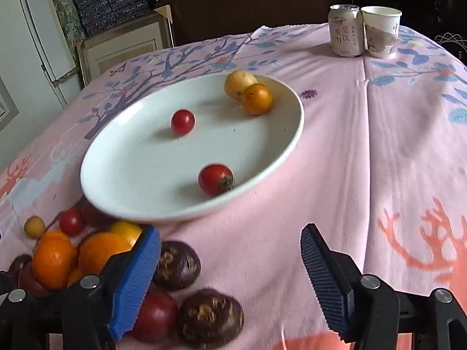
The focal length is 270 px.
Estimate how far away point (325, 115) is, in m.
0.303
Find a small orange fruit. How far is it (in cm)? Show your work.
Pixel: (257, 99)
Edge pixels: (246, 88), (269, 111)
Size in the image = √((269 - 246)² + (111 - 88)²) = 33 px
True size ≈ 3.8 cm
Depth = focal length × true size / size in the image = 270 × 3.8 / 33 = 31.1 cm
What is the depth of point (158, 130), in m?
0.355
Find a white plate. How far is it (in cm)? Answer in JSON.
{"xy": [125, 177], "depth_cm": 29.1}
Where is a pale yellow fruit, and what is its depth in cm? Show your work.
Pixel: (240, 83)
Edge pixels: (227, 95), (249, 71)
Size in the image = √((249 - 227)² + (95 - 71)²) = 33 px
True size ≈ 4.2 cm
Depth = focal length × true size / size in the image = 270 × 4.2 / 33 = 34.4 cm
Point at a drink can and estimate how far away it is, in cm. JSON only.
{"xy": [346, 31], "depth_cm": 39.6}
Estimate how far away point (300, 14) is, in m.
1.057
